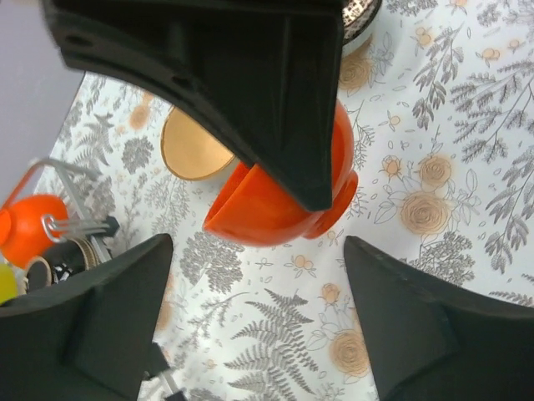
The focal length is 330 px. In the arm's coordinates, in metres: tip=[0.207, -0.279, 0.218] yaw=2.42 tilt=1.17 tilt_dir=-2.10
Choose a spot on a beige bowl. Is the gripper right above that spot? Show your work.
Beige bowl: at (193, 154)
Going straight down, the gripper lands at: (276, 248)
Offset right in the picture ≈ -0.166 m
Offset up in the picture ≈ 0.136 m
Picture right, in the arm's axes = (cos(yaw), sin(yaw)) = (cos(2.42), sin(2.42)) = (-0.751, 0.661)
Picture up, in the arm's axes = (-sin(yaw), cos(yaw)) = (-0.661, -0.751)
Move = offset right × picture right + offset up × picture up = -0.166 × (-0.751, 0.661) + 0.136 × (-0.661, -0.751) = (0.035, -0.212) m
New position = tip + move = (0.207, -0.279) + (0.035, -0.212) = (0.242, -0.491) m
Length of the move = √(0.035² + (-0.212)²) = 0.215 m
Lined up (within 0.02 m)? 0.215 ≥ 0.02, so no
